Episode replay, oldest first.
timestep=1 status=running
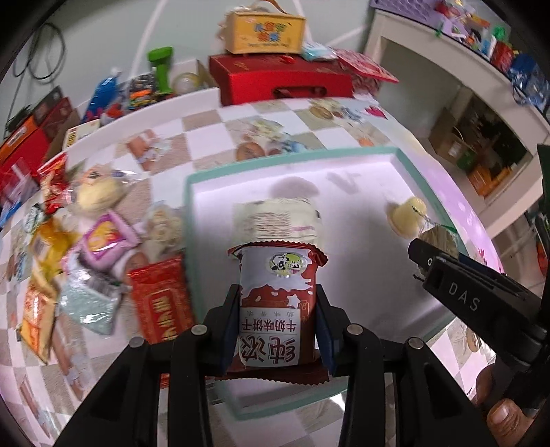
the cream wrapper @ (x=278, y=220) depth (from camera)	19.5 centimeters.
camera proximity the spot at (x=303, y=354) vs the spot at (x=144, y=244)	The spot at (x=303, y=354).
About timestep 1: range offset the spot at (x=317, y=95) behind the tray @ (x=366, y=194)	19.2 centimeters.
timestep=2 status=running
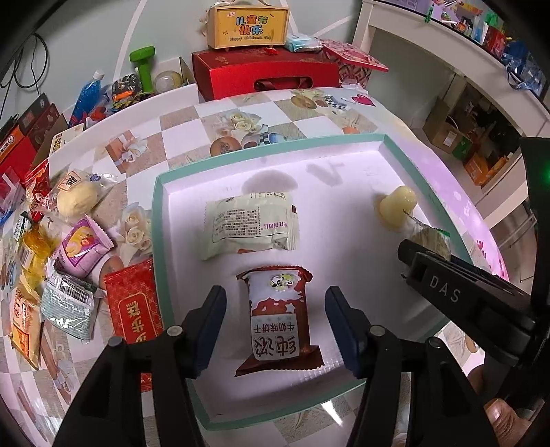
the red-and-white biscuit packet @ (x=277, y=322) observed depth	13.5 centimeters.
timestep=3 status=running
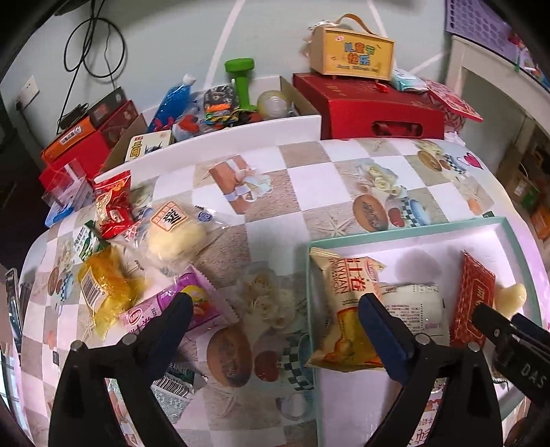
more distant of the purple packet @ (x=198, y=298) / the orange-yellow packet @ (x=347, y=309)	The purple packet.
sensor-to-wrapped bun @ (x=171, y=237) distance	16.6 centimeters.
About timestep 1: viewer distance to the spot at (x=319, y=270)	19.4 centimeters.
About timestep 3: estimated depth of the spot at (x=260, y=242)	21.3 centimeters.
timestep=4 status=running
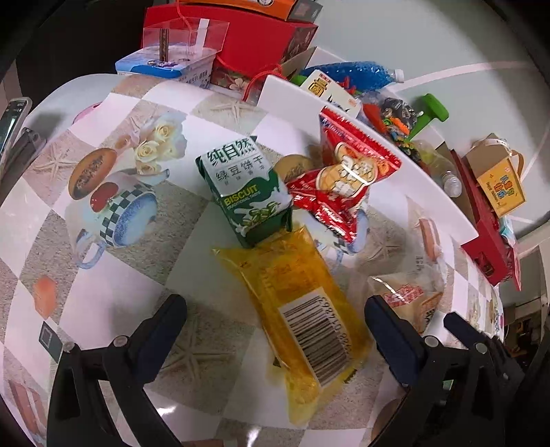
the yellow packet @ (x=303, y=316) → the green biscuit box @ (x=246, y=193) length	7.9 centimeters.
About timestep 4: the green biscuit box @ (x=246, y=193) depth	12.7 centimeters.
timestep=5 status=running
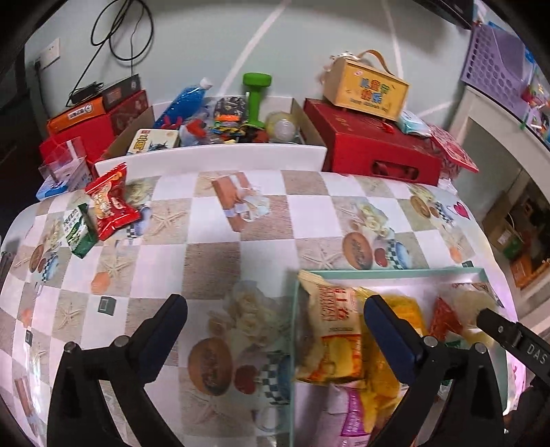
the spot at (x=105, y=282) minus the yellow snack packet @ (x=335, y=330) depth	4.1 centimeters.
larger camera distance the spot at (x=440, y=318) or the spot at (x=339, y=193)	The spot at (x=339, y=193).
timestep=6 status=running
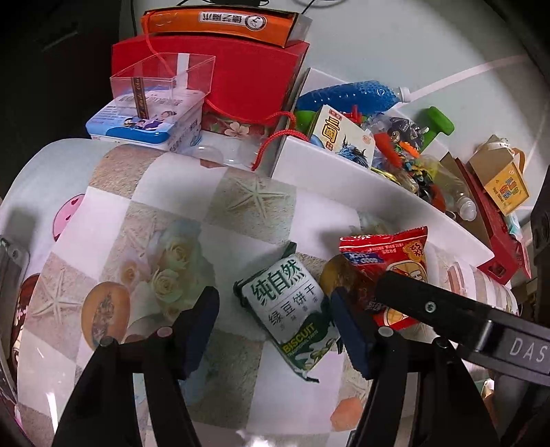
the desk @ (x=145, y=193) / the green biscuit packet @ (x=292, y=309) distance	13.2 centimeters.
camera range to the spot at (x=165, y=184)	14.2 centimeters.
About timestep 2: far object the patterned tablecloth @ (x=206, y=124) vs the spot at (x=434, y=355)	The patterned tablecloth @ (x=206, y=124).
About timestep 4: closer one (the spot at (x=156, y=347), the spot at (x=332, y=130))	The spot at (x=156, y=347).
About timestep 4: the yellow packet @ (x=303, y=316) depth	9.0 centimeters.
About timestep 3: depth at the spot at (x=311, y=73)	44.5 centimeters.
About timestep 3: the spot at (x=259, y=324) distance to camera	16.8 centimeters.
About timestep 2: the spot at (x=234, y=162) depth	21.3 centimeters.
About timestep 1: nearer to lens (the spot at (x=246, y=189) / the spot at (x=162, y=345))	The spot at (x=162, y=345).
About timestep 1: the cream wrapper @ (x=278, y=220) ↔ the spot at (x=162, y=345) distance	14.7 centimeters.
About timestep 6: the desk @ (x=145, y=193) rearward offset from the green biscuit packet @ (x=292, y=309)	2.3 centimeters.
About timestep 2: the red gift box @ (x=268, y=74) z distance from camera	36.3 centimeters.
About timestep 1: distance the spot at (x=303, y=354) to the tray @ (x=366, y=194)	21.0 centimeters.
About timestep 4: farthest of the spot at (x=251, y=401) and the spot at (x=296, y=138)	The spot at (x=296, y=138).
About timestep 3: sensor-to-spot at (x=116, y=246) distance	22.4 centimeters.
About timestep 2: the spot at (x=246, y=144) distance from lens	25.4 centimeters.
